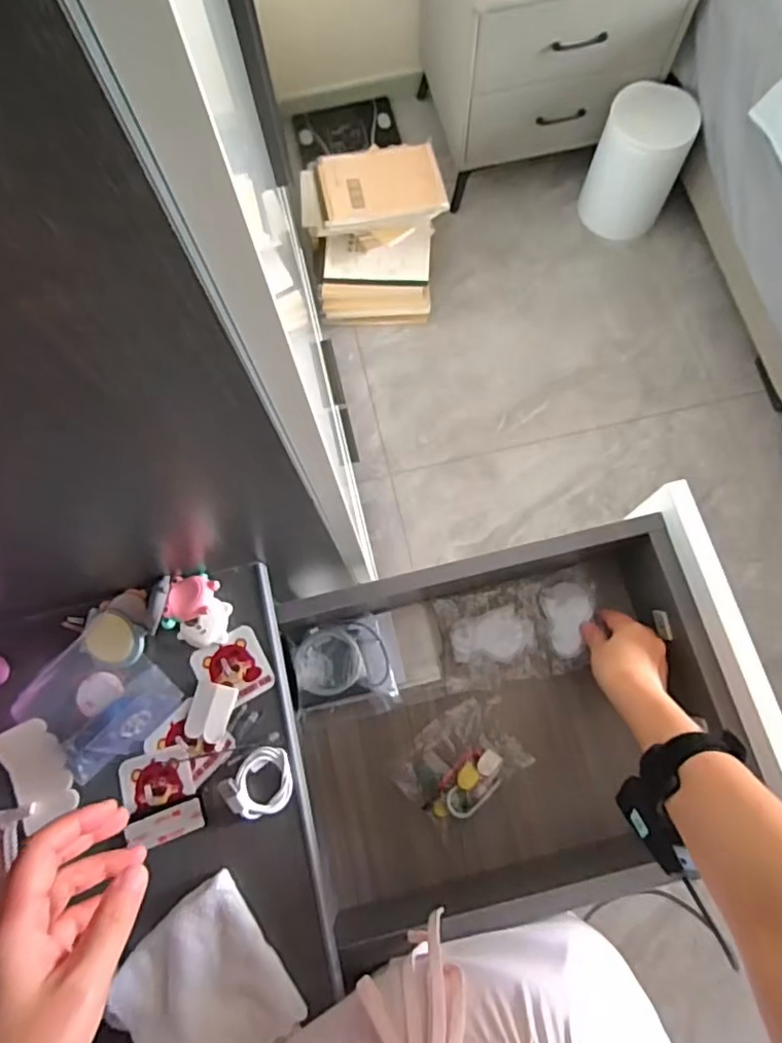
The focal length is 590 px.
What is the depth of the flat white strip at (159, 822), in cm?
45.3
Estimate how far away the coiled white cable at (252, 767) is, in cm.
45.5
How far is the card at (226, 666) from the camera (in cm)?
49.3
